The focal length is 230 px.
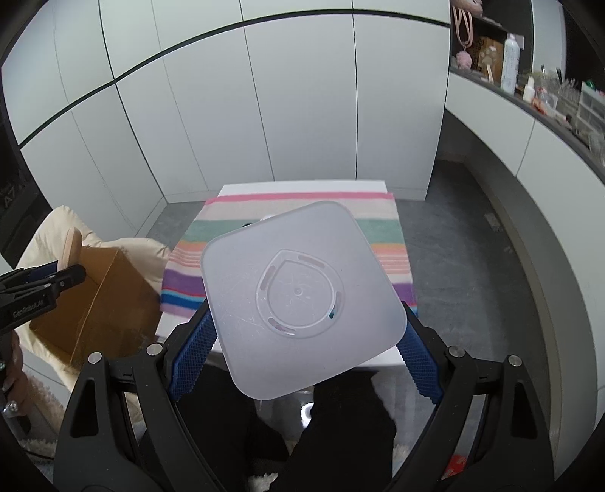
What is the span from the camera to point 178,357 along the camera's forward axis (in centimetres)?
6.8

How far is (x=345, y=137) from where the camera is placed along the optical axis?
1.079 m

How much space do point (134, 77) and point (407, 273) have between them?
5.271 ft

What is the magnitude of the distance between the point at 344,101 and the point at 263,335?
1098 mm

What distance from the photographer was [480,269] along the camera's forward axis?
3.016 feet

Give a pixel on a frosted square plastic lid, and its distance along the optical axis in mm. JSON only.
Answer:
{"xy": [303, 299], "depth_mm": 99}

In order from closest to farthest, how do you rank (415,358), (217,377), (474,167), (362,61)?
1. (415,358)
2. (217,377)
3. (362,61)
4. (474,167)

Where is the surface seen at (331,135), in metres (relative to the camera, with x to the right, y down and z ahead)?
(0.142, -0.514, 1.078)

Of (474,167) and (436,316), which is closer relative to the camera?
(436,316)

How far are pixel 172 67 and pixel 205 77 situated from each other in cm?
21.6

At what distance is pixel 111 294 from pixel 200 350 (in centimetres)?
42.3

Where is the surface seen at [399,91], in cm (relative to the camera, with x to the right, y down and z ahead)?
(43.9, -67.2, 84.5)

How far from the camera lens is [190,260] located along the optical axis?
22.01 inches

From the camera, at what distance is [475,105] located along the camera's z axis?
58.0 centimetres

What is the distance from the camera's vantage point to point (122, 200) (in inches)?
44.13

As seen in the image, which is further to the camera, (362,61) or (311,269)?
(362,61)

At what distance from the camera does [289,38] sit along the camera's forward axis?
727mm

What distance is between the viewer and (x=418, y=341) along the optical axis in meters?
0.082
